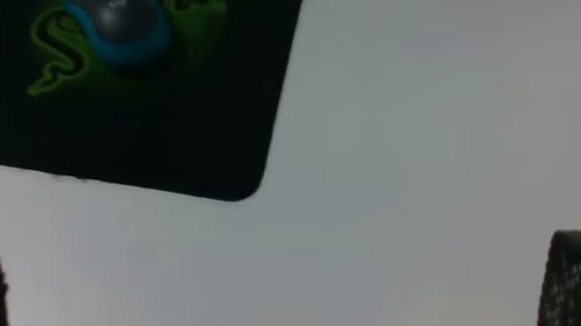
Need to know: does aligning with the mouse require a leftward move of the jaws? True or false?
true
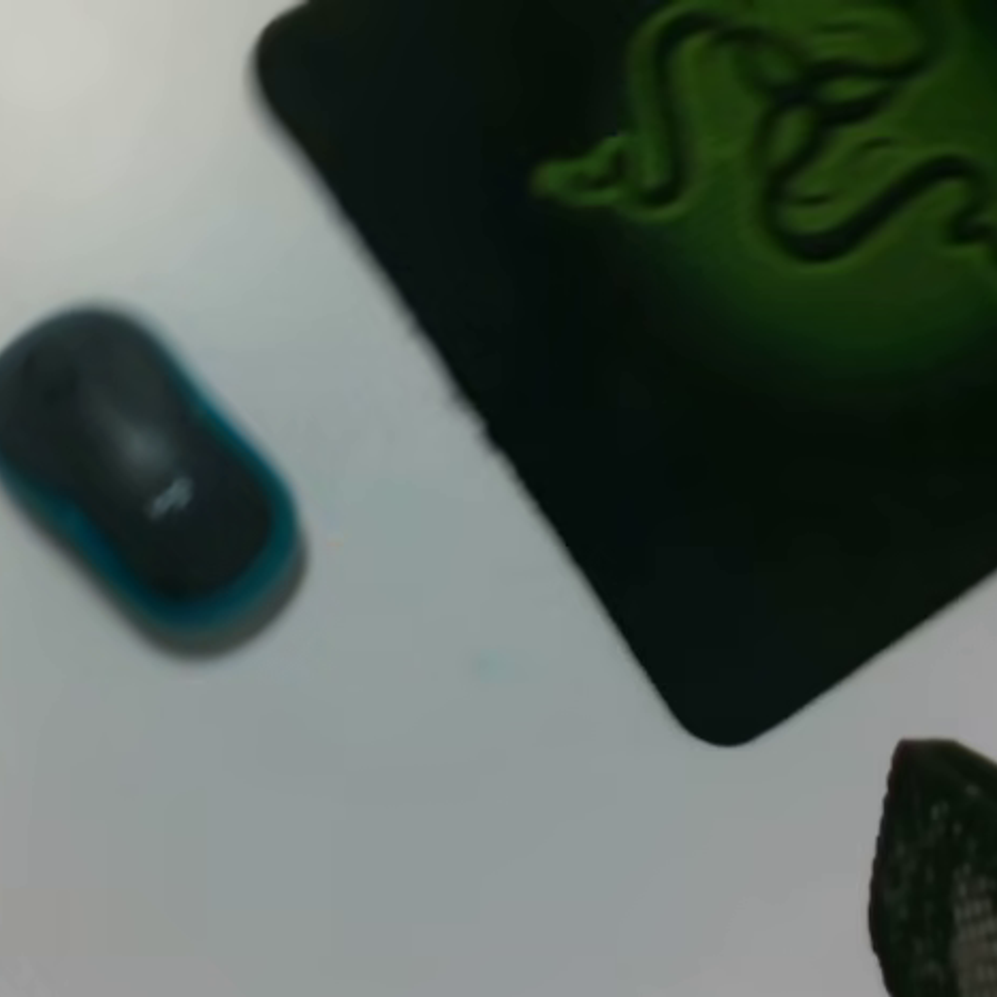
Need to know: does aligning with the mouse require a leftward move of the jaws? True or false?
true
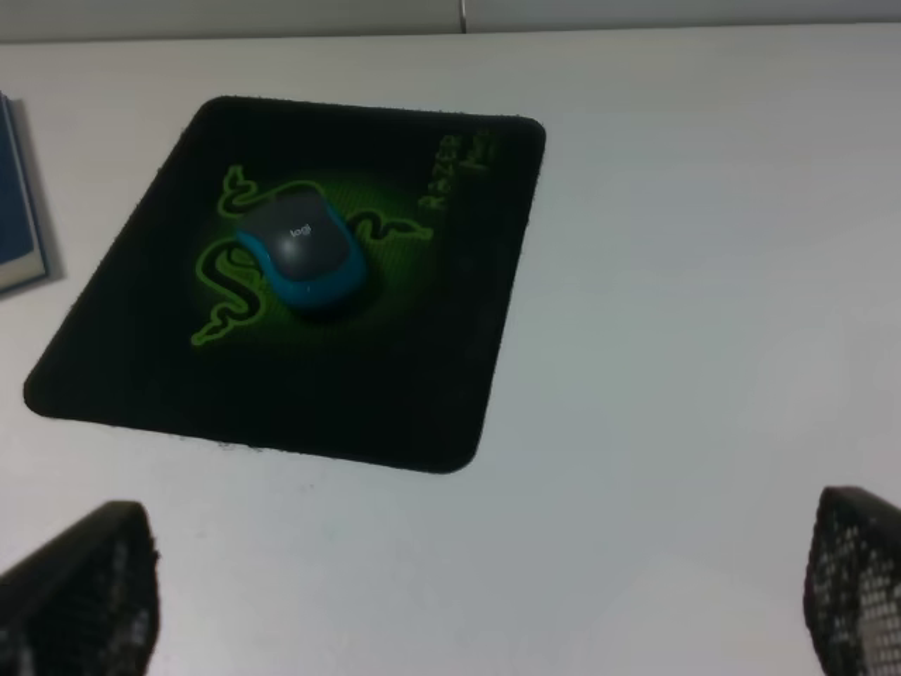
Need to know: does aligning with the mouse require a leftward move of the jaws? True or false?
true
